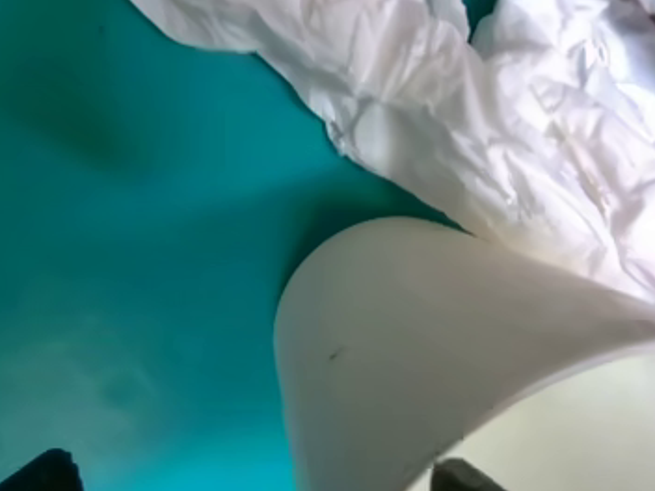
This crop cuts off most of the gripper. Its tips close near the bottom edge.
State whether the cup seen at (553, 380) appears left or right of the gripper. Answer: Right.
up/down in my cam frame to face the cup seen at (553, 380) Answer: Up.
